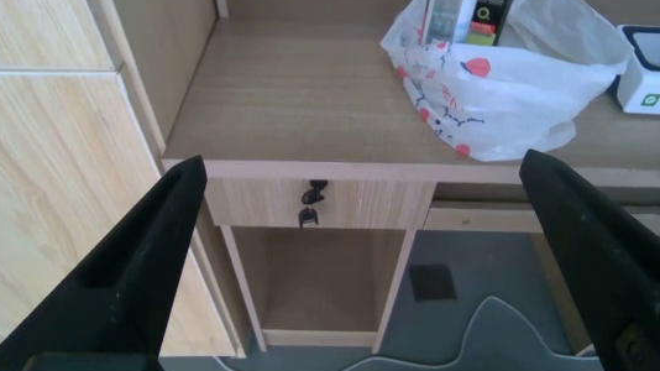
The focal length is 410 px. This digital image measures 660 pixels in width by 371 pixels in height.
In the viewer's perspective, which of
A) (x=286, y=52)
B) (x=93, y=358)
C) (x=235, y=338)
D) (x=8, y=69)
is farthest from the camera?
(x=235, y=338)

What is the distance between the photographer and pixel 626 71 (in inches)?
20.49

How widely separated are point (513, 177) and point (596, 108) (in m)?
0.177

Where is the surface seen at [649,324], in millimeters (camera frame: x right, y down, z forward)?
(60, 26, 77)

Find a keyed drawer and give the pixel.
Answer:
(313, 199)

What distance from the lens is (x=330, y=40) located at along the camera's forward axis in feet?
2.046

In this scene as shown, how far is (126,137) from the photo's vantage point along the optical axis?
43.5cm

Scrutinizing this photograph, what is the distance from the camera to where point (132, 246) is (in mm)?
95

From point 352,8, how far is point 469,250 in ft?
2.613

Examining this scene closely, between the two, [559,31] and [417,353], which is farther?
[417,353]

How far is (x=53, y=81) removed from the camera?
382 mm

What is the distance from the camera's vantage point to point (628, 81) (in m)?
0.518

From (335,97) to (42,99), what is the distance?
32.5 cm

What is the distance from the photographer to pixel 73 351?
69mm

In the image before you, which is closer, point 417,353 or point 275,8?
point 275,8

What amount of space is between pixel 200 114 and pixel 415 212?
1.004 feet

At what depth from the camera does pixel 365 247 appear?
105.4 cm

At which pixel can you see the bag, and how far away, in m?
(509,78), 0.421 m

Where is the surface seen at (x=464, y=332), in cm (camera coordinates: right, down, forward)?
(34.7, 38.0, 105.8)
